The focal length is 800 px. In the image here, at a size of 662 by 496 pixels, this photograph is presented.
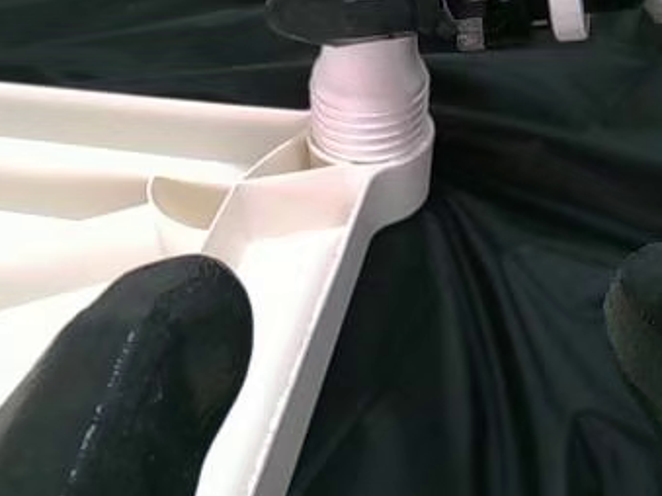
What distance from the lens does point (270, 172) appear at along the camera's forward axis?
30.2 centimetres

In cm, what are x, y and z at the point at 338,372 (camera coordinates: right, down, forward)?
(0.3, 4.4, 28.3)

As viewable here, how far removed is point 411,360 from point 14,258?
0.469 feet

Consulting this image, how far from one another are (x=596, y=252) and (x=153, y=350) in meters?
0.263

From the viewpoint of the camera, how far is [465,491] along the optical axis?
24.5cm

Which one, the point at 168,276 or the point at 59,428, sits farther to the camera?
the point at 168,276

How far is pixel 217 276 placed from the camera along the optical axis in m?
0.094

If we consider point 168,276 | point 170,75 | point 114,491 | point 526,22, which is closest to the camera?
point 114,491

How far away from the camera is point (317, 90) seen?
297 millimetres

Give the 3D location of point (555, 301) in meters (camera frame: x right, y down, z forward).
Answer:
(0.083, 0.020, 0.289)

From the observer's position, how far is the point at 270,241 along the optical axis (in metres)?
0.295

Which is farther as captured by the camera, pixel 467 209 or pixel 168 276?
pixel 467 209

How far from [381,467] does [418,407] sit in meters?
0.025

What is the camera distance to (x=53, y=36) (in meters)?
0.449

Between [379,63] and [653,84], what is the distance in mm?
165

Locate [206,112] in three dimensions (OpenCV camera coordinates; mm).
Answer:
(-51, -55, 325)

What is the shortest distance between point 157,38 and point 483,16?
237mm

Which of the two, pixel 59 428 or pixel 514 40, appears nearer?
pixel 59 428

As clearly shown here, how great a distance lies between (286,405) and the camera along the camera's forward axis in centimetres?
23.0

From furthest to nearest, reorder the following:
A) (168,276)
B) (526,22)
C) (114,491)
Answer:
1. (526,22)
2. (168,276)
3. (114,491)

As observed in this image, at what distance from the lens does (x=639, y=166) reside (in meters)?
0.332

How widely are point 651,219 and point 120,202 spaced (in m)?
0.211

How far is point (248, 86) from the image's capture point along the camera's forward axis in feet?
1.282
